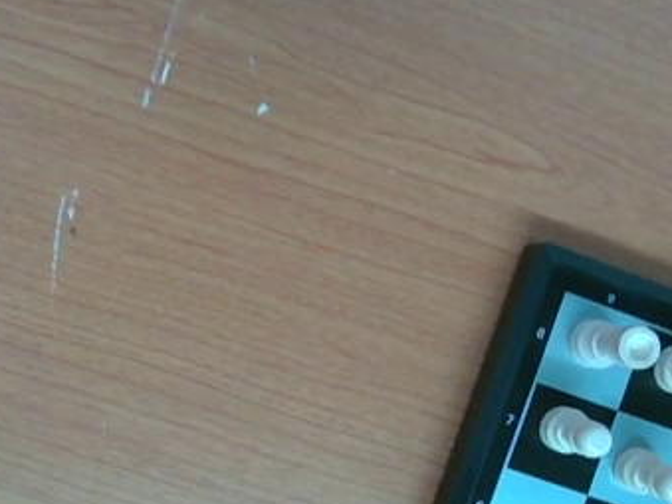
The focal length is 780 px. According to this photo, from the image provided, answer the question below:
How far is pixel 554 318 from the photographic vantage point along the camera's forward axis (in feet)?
0.891

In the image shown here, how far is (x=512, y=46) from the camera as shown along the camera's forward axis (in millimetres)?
293

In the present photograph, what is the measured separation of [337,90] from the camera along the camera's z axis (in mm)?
282

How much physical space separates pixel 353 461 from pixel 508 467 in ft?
0.176

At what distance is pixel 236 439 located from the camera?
10.52 inches

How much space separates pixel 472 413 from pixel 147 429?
11.5 cm

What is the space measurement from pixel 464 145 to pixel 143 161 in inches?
4.49

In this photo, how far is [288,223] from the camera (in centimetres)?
27.6

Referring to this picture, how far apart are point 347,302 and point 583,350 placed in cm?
8.2

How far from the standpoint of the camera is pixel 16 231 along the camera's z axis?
0.260 metres

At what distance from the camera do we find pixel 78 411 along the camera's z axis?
259 millimetres

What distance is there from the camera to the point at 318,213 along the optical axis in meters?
0.278

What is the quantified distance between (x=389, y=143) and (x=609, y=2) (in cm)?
9.7

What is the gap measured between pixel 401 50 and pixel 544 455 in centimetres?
15.1

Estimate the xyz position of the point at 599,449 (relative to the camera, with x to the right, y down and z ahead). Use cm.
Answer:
(8.3, 6.2, 24.4)

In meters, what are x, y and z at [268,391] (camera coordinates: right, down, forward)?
(-0.024, 0.050, 0.270)

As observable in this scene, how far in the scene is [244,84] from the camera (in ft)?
0.909

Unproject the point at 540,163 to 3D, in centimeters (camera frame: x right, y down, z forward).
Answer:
(7.4, -3.1, 29.2)

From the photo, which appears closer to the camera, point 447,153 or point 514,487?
point 514,487

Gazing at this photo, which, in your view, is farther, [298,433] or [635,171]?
[635,171]
